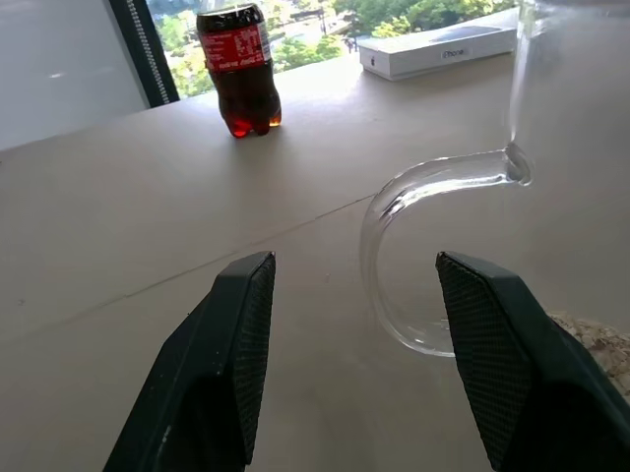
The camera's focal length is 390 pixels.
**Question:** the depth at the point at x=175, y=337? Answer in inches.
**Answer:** 2.6 inches

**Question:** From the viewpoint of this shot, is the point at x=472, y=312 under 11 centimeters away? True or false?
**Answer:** true

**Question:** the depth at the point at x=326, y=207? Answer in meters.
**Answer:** 0.248 meters

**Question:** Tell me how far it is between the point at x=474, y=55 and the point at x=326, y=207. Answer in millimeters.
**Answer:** 364 millimeters

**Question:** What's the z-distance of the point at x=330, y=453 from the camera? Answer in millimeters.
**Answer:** 112 millimeters

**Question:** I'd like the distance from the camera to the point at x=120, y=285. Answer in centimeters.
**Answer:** 21.6 centimeters

